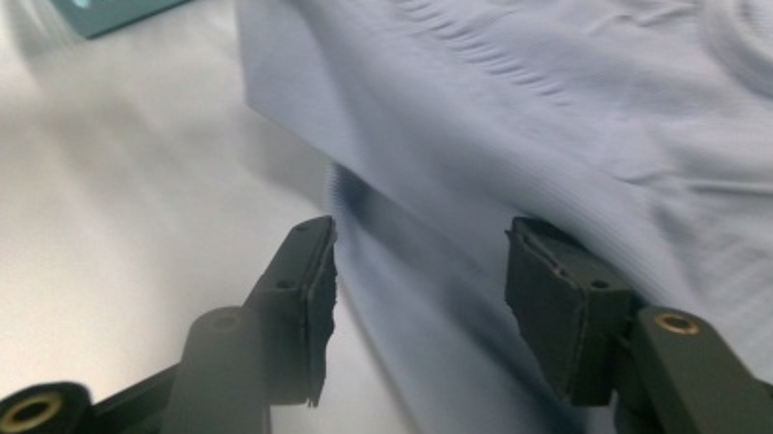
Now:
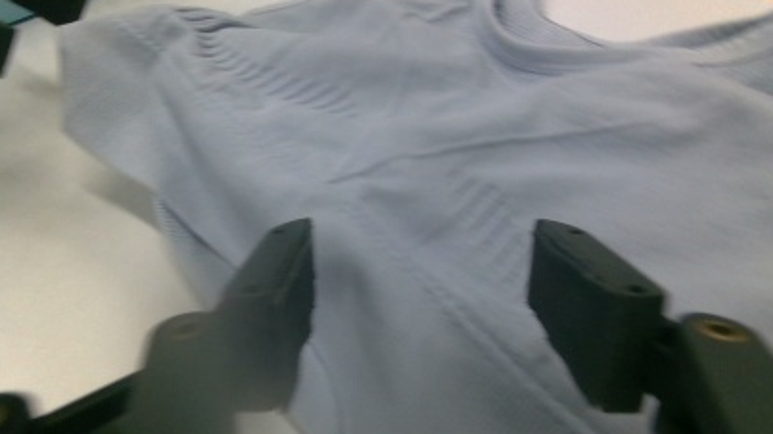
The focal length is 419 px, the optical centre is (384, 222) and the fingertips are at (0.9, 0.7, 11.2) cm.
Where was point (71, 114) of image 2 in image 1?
[254, 83]
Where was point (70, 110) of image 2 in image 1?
[252, 79]
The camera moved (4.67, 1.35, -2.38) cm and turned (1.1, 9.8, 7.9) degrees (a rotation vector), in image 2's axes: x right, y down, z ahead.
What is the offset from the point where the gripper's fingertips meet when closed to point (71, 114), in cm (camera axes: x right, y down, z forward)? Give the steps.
In image 1: (254, 83)
Lens distortion: small
Without the rotation = (254, 83) rotated by (-1.1, -9.8, -7.9) degrees = (152, 107)
Disparity in x = 152 - 71 = 81 px
Pixels from centre = 152 - 384 = -232 px
Depth = (focal length * move right - pixels from centre * move ahead) / disparity = (419 * 4.67 - (-232) * (-2.38)) / 81 = (1956.73 - 552.16) / 81 = 1404.57 / 81 = 17.3 cm
Right of the camera ~ -13.1 cm
Down from the camera ~ -4.5 cm
From the fingertips = (right, down, depth) - fingertips = (-13.1, -4.5, 17.3) - (0.9, 0.7, 11.2) = (-14.0, -5.2, 6.1) cm
Would the fingertips close on that exact spot? no
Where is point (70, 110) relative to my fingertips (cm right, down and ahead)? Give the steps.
In image 1: (252, 79)
Lens distortion: small
Without the rotation = (252, 79) rotated by (-1.1, -9.8, -7.9) degrees = (149, 103)
Disparity in x = 149 - 70 = 79 px
Pixels from centre = 149 - 384 = -235 px
Depth = (focal length * move right - pixels from centre * move ahead) / disparity = (419 * 4.67 - (-235) * (-2.38)) / 79 = (1956.73 - 559.3) / 79 = 1397.43 / 79 = 17.7 cm
Right of the camera ~ -13.5 cm
Down from the camera ~ -4.8 cm
From the fingertips = (right, down, depth) - fingertips = (-13.5, -4.8, 17.7) - (0.9, 0.7, 11.2) = (-14.4, -5.5, 6.5) cm
Would the fingertips close on that exact spot? no
